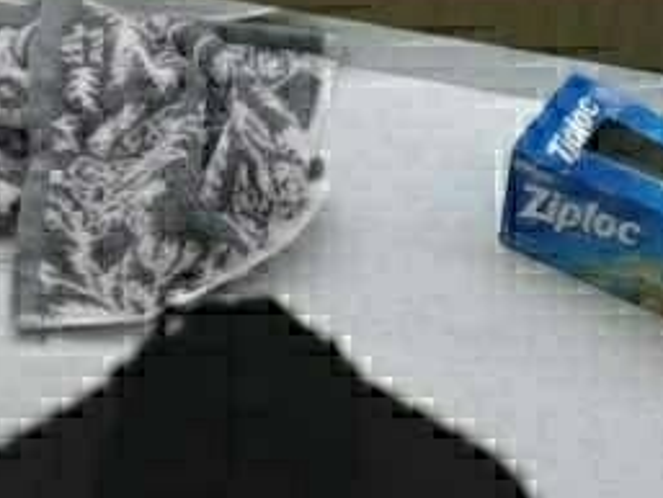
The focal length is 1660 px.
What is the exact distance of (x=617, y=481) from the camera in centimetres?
68.3

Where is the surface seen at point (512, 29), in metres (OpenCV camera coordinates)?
(0.043, -0.053, 0.399)

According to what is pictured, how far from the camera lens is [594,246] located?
0.737 m

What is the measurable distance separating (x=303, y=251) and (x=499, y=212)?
95mm

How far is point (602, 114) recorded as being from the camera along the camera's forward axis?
2.427 feet

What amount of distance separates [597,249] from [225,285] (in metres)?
0.166

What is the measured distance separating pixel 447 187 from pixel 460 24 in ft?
1.295

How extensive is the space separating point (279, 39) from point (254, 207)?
12.1 cm

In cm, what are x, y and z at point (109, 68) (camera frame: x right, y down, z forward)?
(-10.5, -8.5, 78.0)

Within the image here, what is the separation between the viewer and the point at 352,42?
83.7 centimetres

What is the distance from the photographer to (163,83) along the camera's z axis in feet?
2.514

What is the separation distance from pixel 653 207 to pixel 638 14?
0.325m

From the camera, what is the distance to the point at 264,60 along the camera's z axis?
817 millimetres

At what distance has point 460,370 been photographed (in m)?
0.722

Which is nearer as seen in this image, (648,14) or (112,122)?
(648,14)

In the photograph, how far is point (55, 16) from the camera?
802 millimetres

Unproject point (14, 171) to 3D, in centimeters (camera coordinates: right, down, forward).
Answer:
(-14.9, -3.6, 77.7)

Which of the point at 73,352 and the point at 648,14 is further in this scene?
the point at 73,352

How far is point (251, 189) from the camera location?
0.753m

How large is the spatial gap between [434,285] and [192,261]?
0.363 ft

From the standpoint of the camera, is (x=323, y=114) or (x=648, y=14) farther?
(x=323, y=114)
